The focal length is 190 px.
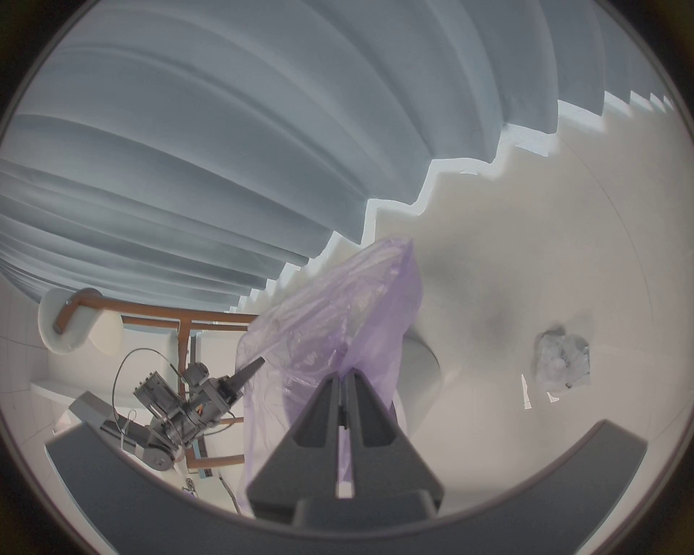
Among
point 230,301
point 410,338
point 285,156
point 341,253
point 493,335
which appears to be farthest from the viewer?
point 230,301

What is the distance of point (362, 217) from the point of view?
1.719 feet

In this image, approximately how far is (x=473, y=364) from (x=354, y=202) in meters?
0.481

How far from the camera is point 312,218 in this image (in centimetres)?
40.5

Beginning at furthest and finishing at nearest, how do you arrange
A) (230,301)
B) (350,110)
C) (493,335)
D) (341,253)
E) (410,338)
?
(230,301) → (341,253) → (410,338) → (493,335) → (350,110)

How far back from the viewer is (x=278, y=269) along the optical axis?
758 mm

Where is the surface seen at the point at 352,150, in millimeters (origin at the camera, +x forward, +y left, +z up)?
(314, -14, 247)

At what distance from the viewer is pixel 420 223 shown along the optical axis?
17.53 inches

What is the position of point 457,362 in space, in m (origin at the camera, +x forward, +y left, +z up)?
(0.327, -0.225, -0.167)

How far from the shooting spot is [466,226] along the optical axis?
365 mm

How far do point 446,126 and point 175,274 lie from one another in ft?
3.506

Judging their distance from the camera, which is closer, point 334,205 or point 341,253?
point 334,205

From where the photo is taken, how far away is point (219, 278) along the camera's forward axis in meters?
0.698

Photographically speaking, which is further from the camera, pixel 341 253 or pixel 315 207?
pixel 341 253

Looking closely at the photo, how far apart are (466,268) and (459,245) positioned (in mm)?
54

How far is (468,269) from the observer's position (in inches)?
13.79

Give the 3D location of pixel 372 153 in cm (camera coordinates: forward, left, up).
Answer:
(30.2, -4.9, 23.1)

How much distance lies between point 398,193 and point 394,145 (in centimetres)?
11.6

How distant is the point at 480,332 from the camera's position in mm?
311

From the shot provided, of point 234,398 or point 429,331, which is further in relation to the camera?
point 429,331

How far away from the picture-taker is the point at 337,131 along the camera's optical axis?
26.9cm

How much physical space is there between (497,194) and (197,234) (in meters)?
0.734

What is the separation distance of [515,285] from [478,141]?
297 mm
